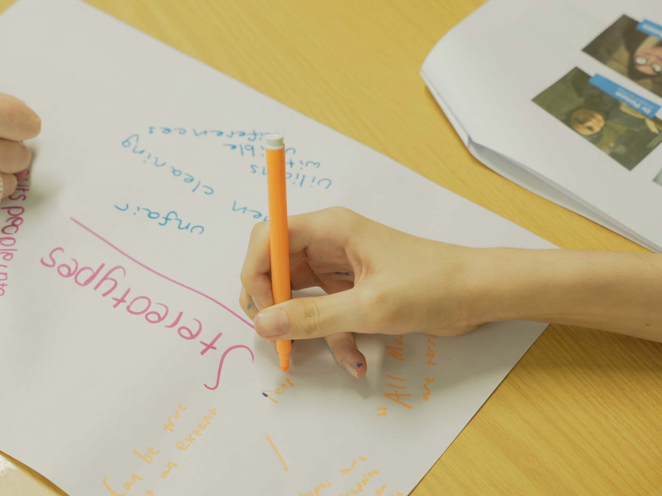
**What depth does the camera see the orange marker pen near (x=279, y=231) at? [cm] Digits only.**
46.5

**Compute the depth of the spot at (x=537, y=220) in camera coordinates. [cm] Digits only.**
54.7

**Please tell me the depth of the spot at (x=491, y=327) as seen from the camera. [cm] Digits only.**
51.1

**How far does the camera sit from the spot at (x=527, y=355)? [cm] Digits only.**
50.2

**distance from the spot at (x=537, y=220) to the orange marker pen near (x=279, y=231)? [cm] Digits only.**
18.4

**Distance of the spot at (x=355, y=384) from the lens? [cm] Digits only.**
49.5

